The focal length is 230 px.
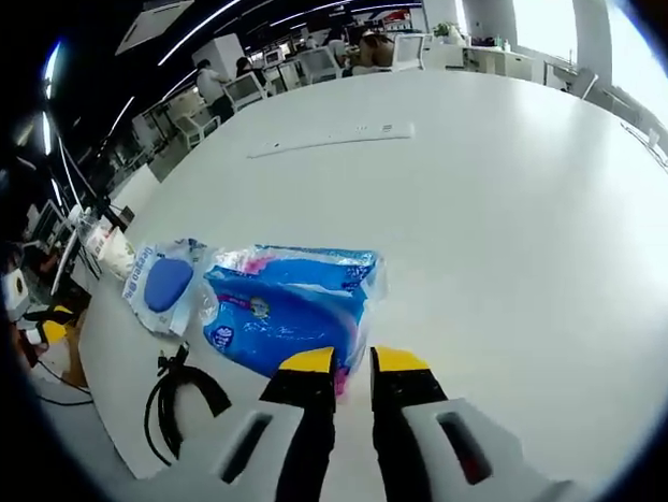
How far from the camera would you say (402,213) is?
7.78 inches

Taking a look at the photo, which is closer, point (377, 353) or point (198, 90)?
point (377, 353)

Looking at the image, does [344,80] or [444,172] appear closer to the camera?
[444,172]

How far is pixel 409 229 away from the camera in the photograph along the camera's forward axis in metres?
0.18

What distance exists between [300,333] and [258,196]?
0.672 feet

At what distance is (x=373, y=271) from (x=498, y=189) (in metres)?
0.16

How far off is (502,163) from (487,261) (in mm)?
150

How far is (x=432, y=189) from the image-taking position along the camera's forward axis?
0.671 feet

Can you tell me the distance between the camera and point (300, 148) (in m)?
0.34

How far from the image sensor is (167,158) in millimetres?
3361

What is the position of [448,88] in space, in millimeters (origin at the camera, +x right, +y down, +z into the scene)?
(272, -396, 396)

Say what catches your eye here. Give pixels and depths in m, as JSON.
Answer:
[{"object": "crinkly blue tissue pack", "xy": [291, 306], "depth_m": 0.148}]

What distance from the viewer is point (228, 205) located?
295 mm

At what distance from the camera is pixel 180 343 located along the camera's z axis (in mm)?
178

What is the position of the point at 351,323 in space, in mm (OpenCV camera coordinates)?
(10, 41, 126)

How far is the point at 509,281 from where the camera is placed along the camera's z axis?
13.0 cm

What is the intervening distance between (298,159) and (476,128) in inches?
10.98

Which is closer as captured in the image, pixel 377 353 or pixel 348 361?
pixel 377 353
